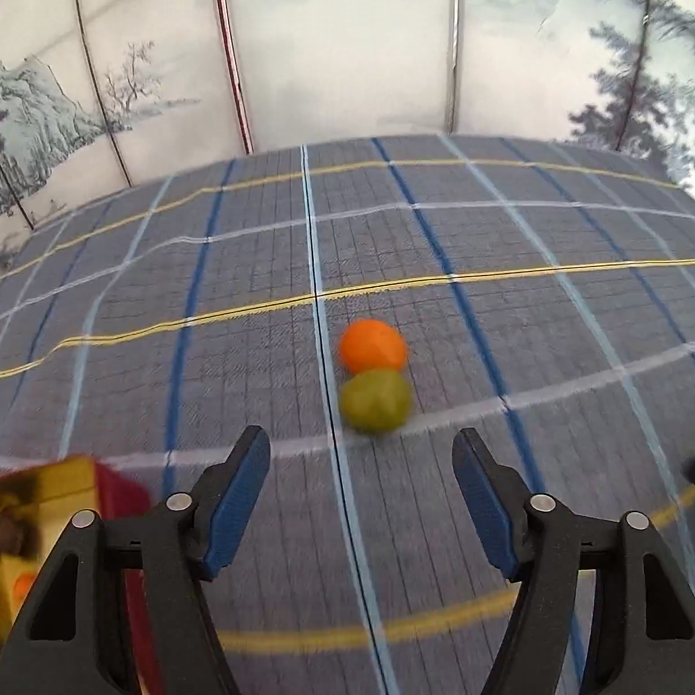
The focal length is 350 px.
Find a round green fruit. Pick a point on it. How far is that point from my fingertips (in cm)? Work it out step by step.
Where the fingertips would meet: pixel (358, 430), depth ≈ 13.1 cm
Round green fruit: pixel (375, 401), depth ≈ 16.7 cm
Forward = object depth - fingertip depth = 16.7 - 13.1 = 3.6 cm
Right of the fingertips ≈ 0.8 cm
Down from the fingertips ≈ -0.5 cm
Total distance = sqrt(forward^2 + right^2 + down^2) = sqrt(3.6^2 + 0.8^2 + (-0.5)^2) = 3.7 cm
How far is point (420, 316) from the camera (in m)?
0.240
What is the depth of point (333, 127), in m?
0.708
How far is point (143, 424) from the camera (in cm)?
19.4
